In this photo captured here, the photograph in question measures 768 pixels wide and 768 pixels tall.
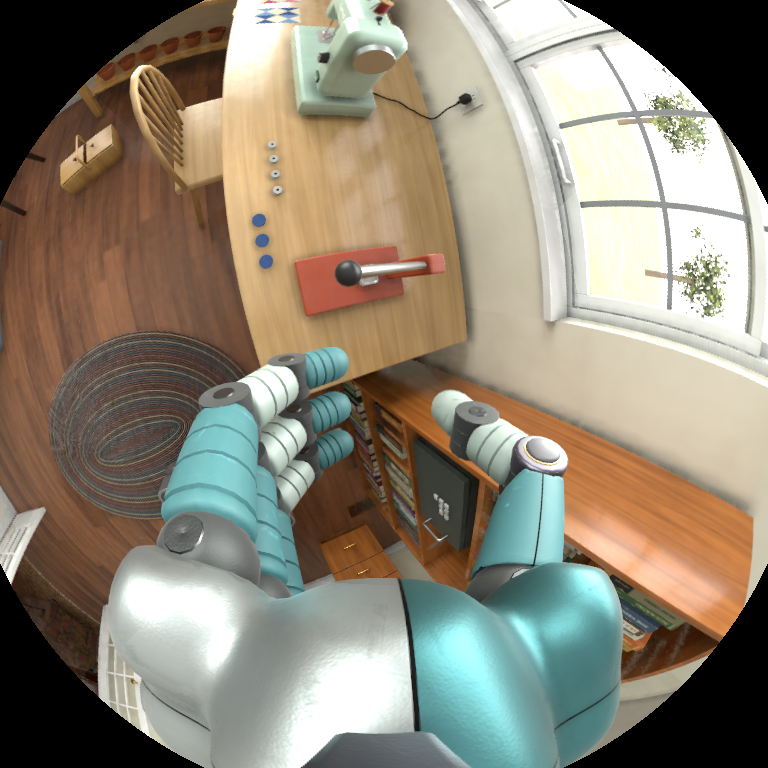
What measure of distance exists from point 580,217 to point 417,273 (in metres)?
0.465

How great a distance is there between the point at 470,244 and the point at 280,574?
83.1 cm

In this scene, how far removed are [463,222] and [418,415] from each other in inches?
23.95

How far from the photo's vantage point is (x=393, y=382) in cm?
97.0

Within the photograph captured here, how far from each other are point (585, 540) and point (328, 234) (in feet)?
2.591

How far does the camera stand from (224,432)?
3.14 inches

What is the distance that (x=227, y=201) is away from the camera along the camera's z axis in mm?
379

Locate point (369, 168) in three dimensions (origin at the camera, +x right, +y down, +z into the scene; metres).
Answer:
(-0.037, -0.554, 0.492)

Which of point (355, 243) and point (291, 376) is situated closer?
point (291, 376)

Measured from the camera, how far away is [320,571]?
6.091ft

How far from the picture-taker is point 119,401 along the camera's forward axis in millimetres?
837

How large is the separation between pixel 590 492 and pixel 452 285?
0.653 meters

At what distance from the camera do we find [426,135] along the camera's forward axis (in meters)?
0.514

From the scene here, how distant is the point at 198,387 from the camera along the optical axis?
106.9 centimetres

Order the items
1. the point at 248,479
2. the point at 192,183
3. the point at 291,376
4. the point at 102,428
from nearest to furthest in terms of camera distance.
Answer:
the point at 248,479 → the point at 291,376 → the point at 192,183 → the point at 102,428

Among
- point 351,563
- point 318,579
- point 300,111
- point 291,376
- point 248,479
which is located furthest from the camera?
point 318,579

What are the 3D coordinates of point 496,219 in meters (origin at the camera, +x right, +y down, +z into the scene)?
(0.306, -0.447, 0.548)

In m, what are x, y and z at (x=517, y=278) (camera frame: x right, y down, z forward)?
(0.355, -0.281, 0.576)

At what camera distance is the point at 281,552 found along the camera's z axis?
8.3 centimetres

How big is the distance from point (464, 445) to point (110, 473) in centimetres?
193.5

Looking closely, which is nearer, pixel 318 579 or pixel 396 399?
pixel 396 399

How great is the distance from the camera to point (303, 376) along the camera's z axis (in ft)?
0.510
